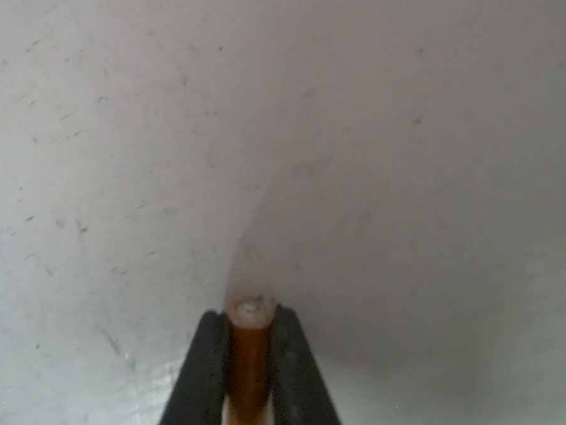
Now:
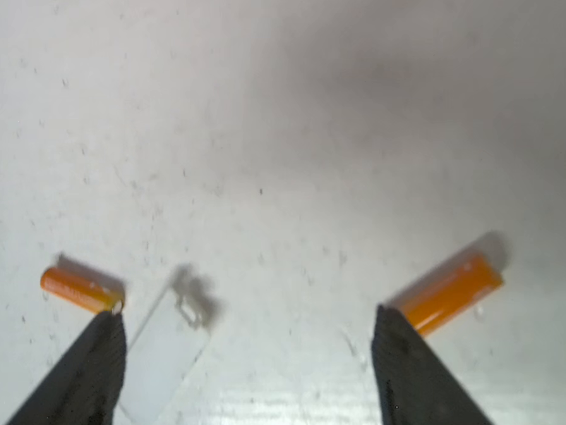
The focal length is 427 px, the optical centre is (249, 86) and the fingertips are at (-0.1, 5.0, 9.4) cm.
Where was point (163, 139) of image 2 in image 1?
out of view
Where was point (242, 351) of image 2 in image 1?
out of view
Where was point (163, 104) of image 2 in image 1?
out of view
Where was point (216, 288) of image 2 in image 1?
out of view
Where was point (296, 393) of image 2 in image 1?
[60, 423]
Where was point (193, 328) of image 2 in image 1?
out of view
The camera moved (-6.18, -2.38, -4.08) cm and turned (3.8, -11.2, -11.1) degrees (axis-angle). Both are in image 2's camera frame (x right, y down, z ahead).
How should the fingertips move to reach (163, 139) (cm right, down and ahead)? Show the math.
Same point in image 1: out of view, so can't triangulate
Depth by eye ~ 18.9 cm
Right of the camera = (x - centre x) * depth / focal length = (163 - 249) * 18.9 / 427 = -3.8 cm
Down from the camera = (y - centre y) * depth / focal length = (139 - 86) * 18.9 / 427 = 2.3 cm
From the fingertips = (right, down, depth) - fingertips = (-3.8, 2.3, 18.9) - (-0.1, 5.0, 9.4) = (-3.7, -2.7, 9.5) cm
Between the fingers? no
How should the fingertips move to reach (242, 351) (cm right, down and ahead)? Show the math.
Same point in image 1: out of view, so can't triangulate
Depth by eye ~ 16.8 cm
Right of the camera ~ -0.2 cm
Down from the camera ~ 9.8 cm
From the fingertips = (right, down, depth) - fingertips = (-0.2, 9.8, 16.8) - (-0.1, 5.0, 9.4) = (-0.1, 4.8, 7.4) cm
Between the fingers? no
